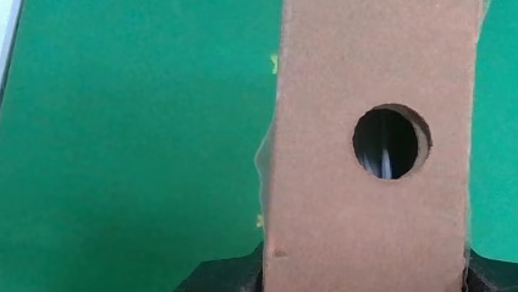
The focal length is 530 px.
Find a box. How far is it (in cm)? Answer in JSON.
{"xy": [369, 75], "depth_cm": 13.5}
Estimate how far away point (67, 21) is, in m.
0.399
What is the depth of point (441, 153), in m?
0.134
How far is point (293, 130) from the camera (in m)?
0.133
